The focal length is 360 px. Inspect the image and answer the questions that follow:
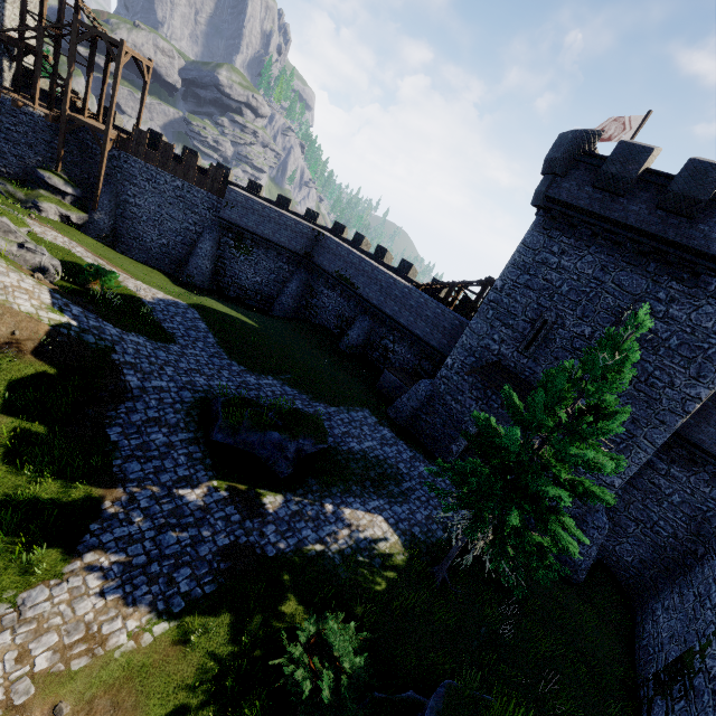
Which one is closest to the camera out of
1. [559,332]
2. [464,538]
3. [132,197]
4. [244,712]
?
[244,712]

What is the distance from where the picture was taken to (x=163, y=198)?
1171 inches

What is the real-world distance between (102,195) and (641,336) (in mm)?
37401

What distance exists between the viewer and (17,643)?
6.98 metres

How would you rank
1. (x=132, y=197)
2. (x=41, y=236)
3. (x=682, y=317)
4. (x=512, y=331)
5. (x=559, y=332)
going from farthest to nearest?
(x=132, y=197) → (x=41, y=236) → (x=512, y=331) → (x=559, y=332) → (x=682, y=317)

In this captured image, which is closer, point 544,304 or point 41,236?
point 544,304

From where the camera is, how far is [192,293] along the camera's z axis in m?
27.9

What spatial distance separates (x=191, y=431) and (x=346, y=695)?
9429 mm

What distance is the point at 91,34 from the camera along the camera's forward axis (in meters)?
24.4

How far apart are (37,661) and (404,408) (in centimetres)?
1744

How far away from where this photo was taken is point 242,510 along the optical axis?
11641 mm

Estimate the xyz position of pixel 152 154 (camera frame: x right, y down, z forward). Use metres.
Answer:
(-16.27, -16.09, 28.38)

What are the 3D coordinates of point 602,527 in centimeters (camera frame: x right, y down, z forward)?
(1115, 773, 1633)

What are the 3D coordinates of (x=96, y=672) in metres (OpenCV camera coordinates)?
(-5.23, 6.31, 7.17)

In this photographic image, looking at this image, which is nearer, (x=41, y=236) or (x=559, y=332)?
(x=559, y=332)

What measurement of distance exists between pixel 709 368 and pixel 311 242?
87.8 feet

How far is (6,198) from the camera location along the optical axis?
26.3 metres

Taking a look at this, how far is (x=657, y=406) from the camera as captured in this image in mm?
14953

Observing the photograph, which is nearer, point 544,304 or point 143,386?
point 143,386

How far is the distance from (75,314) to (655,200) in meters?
23.5

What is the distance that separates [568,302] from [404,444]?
10853mm

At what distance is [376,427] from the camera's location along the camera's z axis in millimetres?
19953

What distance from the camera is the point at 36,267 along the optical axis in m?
15.5
